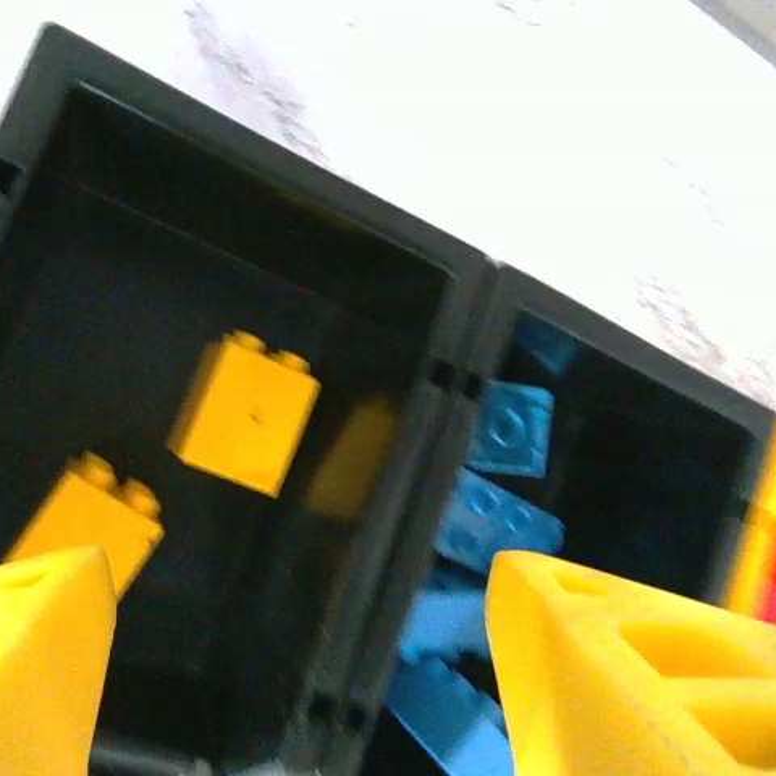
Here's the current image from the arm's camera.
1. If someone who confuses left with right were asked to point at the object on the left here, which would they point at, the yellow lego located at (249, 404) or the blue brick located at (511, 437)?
The blue brick.
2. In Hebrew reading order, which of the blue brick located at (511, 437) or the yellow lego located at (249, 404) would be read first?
The blue brick.
